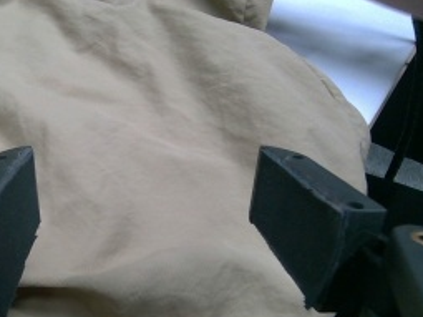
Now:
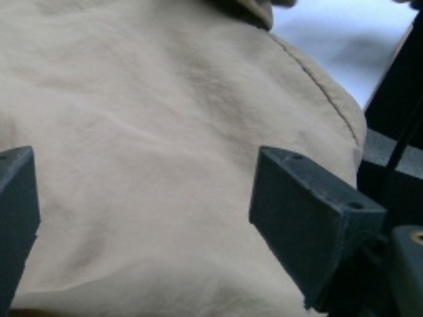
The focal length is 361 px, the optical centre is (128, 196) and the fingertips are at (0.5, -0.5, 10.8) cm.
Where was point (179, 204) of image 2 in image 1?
[197, 203]
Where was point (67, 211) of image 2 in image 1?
[95, 205]
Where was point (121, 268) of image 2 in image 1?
[146, 256]
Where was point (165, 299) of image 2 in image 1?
[187, 283]
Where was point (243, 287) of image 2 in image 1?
[255, 275]
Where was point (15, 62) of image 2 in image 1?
[43, 73]
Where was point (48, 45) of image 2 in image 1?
[71, 60]
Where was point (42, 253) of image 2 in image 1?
[73, 242]
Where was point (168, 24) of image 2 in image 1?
[176, 30]
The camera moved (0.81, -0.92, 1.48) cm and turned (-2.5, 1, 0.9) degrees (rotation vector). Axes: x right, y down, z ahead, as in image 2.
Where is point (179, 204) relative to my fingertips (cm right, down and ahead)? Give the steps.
Same point in image 1: (197, 203)
Lens distortion: small
Corrected for the turn = (197, 203) rotated by (2.5, -1, -0.9) degrees = (190, 186)
Disparity in y = 186 − 204 = -18 px
Pixels from centre = 186 − 196 = -10 px
Depth = (focal length × move down − pixels from centre × move ahead) / disparity = (361 × (-0.92) − (-10) × 1.48) / (-18) = (-332.12 − (-14.8)) / (-18) = -317.32 / (-18) = 17.6 cm
Right of the camera = (x − centre x) × depth / focal length = (179 − 128) × 17.6 / 361 = 2.5 cm
Down from the camera = (y − centre y) × depth / focal length = (204 − 196) × 17.6 / 361 = 0.4 cm
From the fingertips = (right, down, depth) − fingertips = (2.5, 0.4, 17.6) − (0.5, -0.5, 10.8) = (2.0, 0.9, 6.8) cm
Would closing now pinch that exact spot? no
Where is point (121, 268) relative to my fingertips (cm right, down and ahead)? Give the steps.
Same point in image 1: (146, 256)
Lens distortion: small
Corrected for the turn = (146, 256) rotated by (2.5, -1, -0.9) degrees = (140, 240)
Disparity in y = 240 − 268 = -28 px
Pixels from centre = 240 − 196 = 44 px
Depth = (focal length × move down − pixels from centre × move ahead) / disparity = (361 × (-0.92) − 44 × 1.48) / (-28) = (-332.12 − 65.12) / (-28) = -397.24 / (-28) = 14.2 cm
Right of the camera = (x − centre x) × depth / focal length = (121 − 128) × 14.2 / 361 = -0.3 cm
Down from the camera = (y − centre y) × depth / focal length = (268 − 196) × 14.2 / 361 = 2.8 cm
From the fingertips = (right, down, depth) − fingertips = (-0.3, 2.8, 14.2) − (0.5, -0.5, 10.8) = (-0.8, 3.3, 3.4) cm
Would closing now pinch that exact spot? no
